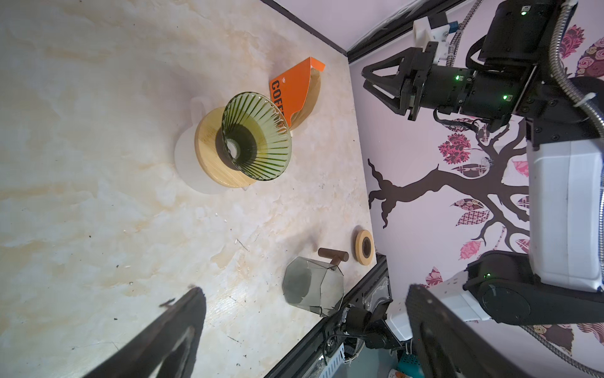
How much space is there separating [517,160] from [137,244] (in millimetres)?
830

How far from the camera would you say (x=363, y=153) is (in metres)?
0.833

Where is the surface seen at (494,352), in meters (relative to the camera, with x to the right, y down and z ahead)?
(0.054, 0.046, 0.060)

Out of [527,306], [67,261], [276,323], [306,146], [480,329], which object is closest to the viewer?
[67,261]

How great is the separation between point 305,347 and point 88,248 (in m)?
0.429

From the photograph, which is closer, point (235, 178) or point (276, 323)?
point (235, 178)

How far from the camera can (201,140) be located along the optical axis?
24.3 cm

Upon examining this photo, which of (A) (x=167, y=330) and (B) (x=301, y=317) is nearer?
(A) (x=167, y=330)

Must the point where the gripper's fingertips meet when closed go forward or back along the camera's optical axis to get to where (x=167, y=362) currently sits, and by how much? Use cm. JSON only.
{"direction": "back", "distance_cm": 1.9}

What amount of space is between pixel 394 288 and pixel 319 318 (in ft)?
1.439

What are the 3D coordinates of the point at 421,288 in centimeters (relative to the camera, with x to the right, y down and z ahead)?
(4.9, 4.3, 9.0)

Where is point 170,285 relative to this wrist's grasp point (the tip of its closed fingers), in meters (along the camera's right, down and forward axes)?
(-0.183, 0.084, 0.193)

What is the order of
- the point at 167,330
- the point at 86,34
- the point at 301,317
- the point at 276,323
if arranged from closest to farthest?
the point at 167,330 < the point at 86,34 < the point at 276,323 < the point at 301,317

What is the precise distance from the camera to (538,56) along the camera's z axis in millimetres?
245

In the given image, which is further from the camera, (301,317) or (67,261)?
(301,317)

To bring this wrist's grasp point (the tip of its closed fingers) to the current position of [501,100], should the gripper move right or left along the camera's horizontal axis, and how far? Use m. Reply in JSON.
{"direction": "right", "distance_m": 0.253}

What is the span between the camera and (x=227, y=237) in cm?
35.5

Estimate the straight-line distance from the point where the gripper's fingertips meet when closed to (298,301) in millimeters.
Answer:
363

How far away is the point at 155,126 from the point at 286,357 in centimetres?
45.2

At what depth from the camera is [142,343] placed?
0.061 meters

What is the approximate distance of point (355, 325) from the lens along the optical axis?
1.704 ft

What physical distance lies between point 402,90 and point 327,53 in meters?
0.438

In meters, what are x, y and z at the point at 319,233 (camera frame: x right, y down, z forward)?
(0.036, 0.126, 0.537)

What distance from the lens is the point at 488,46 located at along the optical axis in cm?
27.0

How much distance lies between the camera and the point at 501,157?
572mm

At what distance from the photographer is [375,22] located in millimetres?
699

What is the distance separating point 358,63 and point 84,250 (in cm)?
87.4
